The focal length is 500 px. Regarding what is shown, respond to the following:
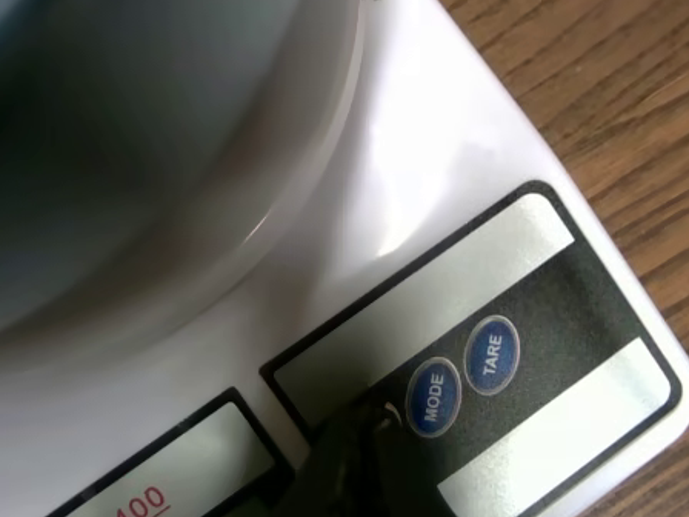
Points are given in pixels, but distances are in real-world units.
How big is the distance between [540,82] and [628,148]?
2.7 cm

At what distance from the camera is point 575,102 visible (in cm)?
12.1

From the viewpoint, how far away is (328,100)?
0.323 feet

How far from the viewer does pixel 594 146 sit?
120mm

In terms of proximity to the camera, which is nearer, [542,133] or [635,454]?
[635,454]

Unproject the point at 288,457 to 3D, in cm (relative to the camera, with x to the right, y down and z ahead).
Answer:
(-1.1, 3.8, 9.7)

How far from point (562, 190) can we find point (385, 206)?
36 millimetres

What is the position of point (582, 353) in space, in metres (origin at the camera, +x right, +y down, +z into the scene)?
(0.048, 0.019, 0.098)

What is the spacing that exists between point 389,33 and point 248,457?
0.089m

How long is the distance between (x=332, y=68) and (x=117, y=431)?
0.081 m

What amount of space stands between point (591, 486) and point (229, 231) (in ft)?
0.290

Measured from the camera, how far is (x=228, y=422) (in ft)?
0.318

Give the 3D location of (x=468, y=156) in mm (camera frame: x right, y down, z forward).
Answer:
(25, -20, 99)

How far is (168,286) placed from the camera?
0.098m

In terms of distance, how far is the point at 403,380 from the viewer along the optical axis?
98 mm

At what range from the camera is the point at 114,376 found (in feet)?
0.320

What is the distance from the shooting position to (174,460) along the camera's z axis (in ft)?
0.317

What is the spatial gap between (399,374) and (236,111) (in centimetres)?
6.0

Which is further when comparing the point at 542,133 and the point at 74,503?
the point at 542,133

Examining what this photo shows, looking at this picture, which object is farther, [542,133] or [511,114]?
[542,133]

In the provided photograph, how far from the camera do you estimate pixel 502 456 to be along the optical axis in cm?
9.8
